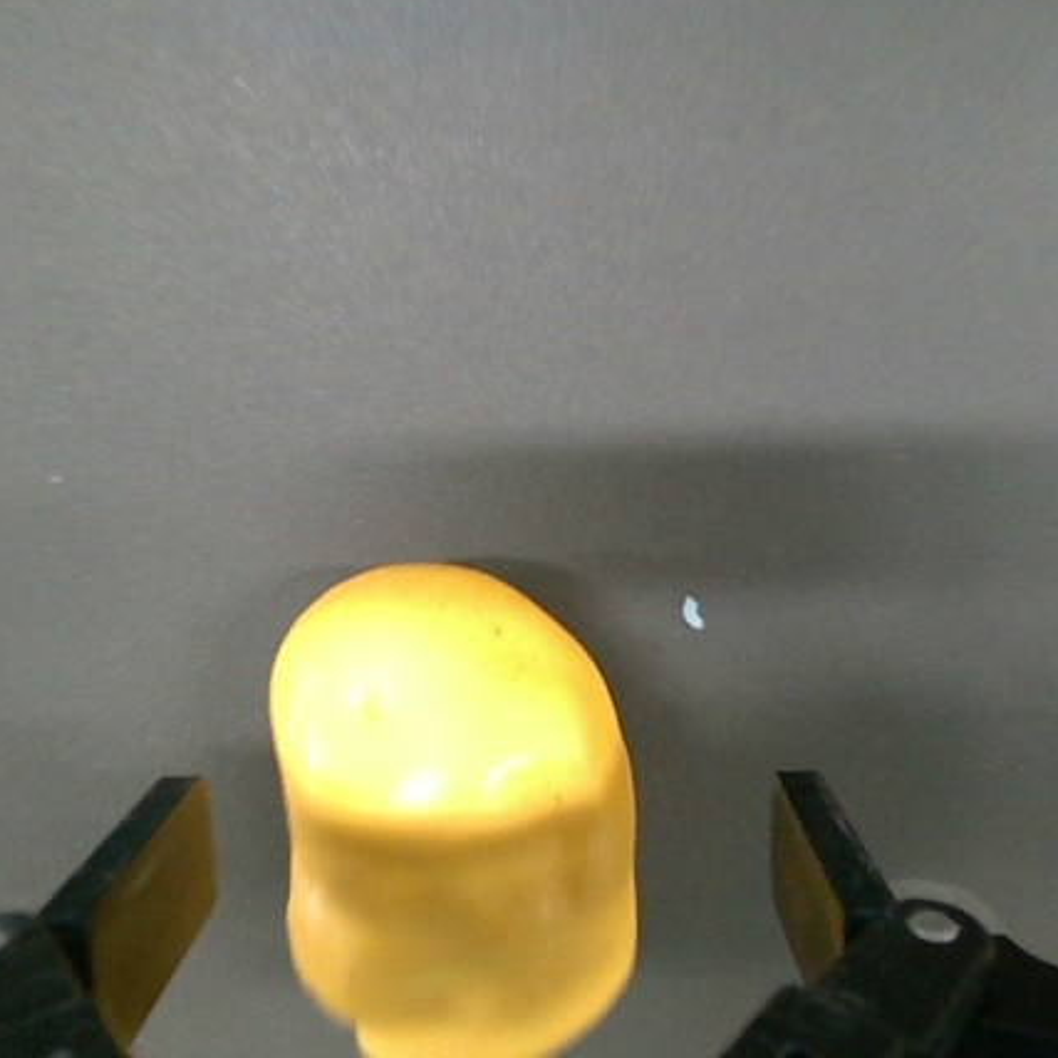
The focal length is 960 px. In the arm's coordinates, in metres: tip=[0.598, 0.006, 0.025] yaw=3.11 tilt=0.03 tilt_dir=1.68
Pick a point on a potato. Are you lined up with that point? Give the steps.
Potato: pixel (457, 799)
Spot straight below the gripper: (495, 837)
Gap right in the image ≈ -0.004 m
Gap up in the image ≈ 0.015 m
Image right, in the arm's axes = (cos(yaw), sin(yaw)) = (cos(3.11), sin(3.11)) = (-1.000, 0.032)
Image up, in the arm's axes = (-sin(yaw), cos(yaw)) = (-0.032, -1.000)
Move = gap right × image right + gap up × image up = -0.004 × (-1.000, 0.032) + 0.015 × (-0.032, -1.000) = (0.004, -0.015) m
New position = tip + move = (0.598, 0.006) + (0.004, -0.015) = (0.602, -0.009) m
Length of the move = √(0.004² + (-0.015)²) = 0.016 m
Lined up (within 0.02 m)? 0.016 < 0.02, so yes
